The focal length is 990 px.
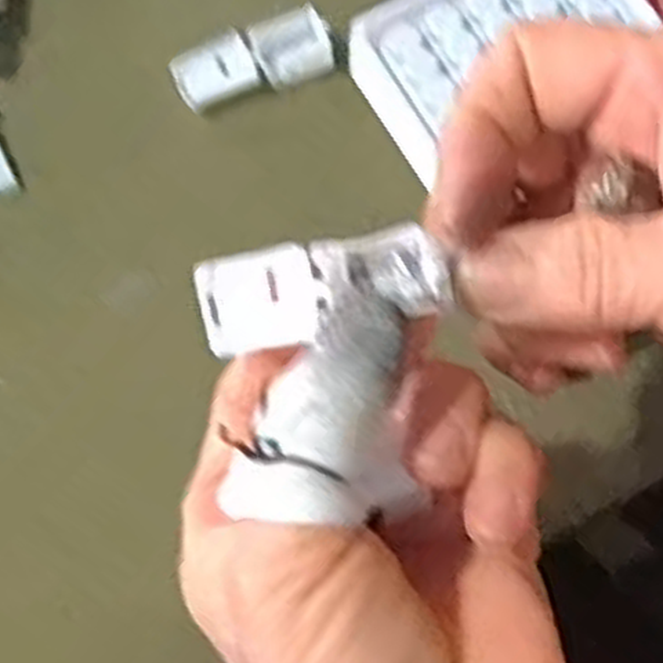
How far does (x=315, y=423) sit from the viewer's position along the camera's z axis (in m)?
0.184

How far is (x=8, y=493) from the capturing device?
32.8cm

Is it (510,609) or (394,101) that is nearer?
(510,609)

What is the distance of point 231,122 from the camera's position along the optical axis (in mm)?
373

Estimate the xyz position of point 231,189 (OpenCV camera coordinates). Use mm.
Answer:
(-34, -50, 366)

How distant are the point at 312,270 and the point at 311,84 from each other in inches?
7.03

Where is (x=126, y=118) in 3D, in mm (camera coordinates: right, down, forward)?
(-72, -76, 378)

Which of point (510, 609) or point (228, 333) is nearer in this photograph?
point (510, 609)

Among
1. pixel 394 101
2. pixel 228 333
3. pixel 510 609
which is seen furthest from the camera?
pixel 394 101

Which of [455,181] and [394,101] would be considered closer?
[455,181]

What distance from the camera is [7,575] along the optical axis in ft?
1.044

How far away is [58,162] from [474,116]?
0.692 ft

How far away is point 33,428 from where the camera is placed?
336mm

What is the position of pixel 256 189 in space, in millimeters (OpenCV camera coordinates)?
(-25, -50, 366)

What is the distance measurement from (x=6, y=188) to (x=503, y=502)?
23.7cm

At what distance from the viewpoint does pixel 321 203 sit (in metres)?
0.361

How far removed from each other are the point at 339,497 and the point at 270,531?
14 millimetres

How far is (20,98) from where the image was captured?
1.254ft

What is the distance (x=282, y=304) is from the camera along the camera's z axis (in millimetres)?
217

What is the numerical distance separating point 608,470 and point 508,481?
12.2cm

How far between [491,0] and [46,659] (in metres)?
0.258

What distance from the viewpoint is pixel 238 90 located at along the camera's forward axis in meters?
0.368

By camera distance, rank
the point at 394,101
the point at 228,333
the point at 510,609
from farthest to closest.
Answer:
the point at 394,101
the point at 228,333
the point at 510,609
